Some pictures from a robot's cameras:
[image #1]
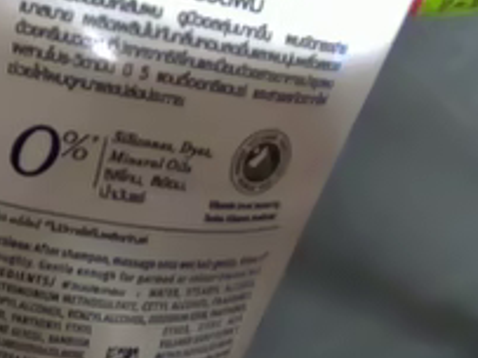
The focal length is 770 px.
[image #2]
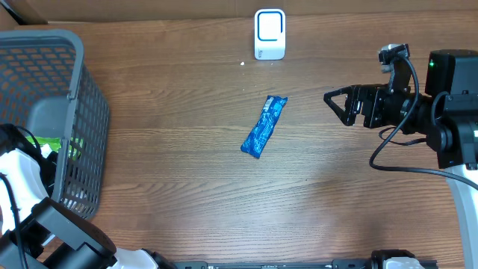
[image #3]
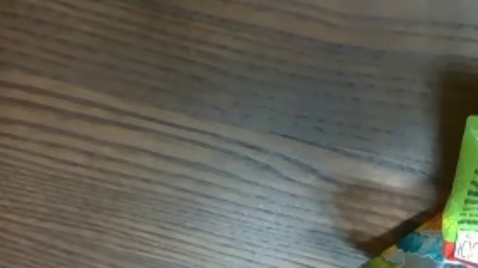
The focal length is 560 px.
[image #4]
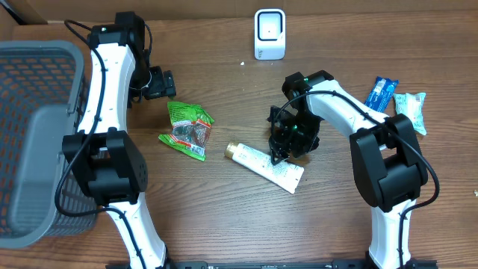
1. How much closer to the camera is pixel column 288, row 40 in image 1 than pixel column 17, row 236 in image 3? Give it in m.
0.188 meters
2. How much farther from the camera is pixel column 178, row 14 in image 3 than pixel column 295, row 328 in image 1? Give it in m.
0.055 meters
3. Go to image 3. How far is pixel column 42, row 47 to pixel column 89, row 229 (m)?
approximately 0.082 meters
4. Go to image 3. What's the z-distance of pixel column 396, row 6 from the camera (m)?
approximately 0.185 meters
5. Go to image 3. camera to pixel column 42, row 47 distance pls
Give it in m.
approximately 0.227 meters
